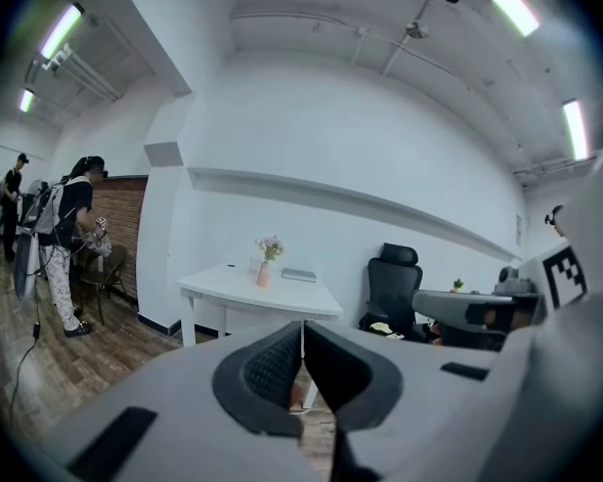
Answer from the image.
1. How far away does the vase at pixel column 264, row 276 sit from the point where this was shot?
Around 32.4 inches
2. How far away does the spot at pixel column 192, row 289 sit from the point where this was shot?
Around 24.2 inches
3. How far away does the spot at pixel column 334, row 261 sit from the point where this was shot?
Around 50.3 inches
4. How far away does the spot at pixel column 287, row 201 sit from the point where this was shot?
Around 49.4 inches
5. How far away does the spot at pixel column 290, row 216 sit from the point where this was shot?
Around 49.5 inches
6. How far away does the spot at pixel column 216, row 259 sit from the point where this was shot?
Around 48.4 inches
